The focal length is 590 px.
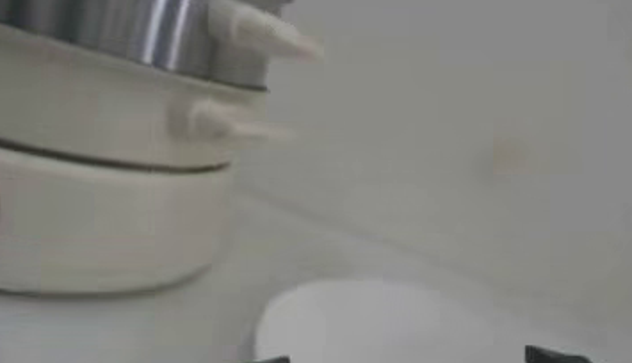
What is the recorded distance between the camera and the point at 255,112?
39.8 centimetres

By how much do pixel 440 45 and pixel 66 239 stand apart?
1.544 feet

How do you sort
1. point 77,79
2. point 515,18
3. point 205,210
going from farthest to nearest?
point 515,18 → point 205,210 → point 77,79

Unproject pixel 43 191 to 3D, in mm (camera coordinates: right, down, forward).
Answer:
(-145, 6, 334)

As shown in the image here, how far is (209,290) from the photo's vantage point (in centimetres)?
44.2

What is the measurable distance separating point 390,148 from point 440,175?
67 mm

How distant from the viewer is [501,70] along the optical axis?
0.660m

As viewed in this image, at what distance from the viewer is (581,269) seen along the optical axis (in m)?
0.663

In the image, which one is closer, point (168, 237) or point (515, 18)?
point (168, 237)

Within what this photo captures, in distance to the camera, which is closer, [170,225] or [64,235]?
[64,235]

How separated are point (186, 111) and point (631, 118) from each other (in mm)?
510

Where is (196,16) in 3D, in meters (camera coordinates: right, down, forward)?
(-0.067, -0.093, 0.352)

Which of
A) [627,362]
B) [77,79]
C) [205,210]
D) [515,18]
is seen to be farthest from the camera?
[515,18]

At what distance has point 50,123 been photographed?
1.072 feet

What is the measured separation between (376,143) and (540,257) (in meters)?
0.238

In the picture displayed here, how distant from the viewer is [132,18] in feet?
1.077

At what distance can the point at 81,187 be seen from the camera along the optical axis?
1.121 ft

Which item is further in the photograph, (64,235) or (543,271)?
(543,271)

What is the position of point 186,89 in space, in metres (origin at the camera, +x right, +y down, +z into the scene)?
(-0.074, -0.053, 0.358)

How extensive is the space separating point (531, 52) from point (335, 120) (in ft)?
0.779

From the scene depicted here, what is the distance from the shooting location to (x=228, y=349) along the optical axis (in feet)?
1.203

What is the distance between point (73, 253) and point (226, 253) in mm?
186

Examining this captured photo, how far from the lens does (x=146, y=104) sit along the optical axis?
0.346 m
